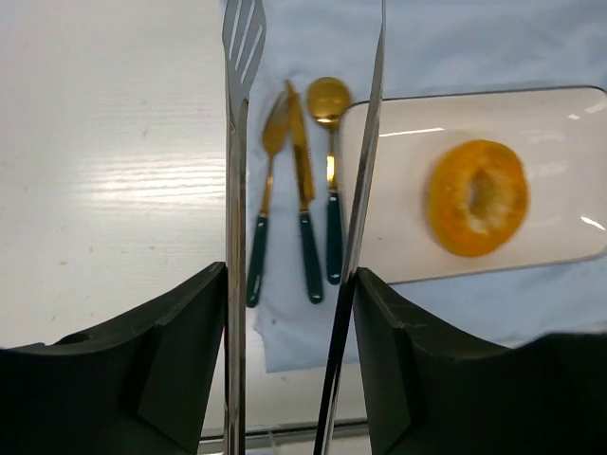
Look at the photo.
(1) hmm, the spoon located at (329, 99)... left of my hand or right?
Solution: right
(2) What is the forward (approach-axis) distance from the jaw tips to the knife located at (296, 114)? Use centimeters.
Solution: 19.9 centimeters
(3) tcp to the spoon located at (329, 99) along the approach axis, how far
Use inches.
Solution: 8.3 inches
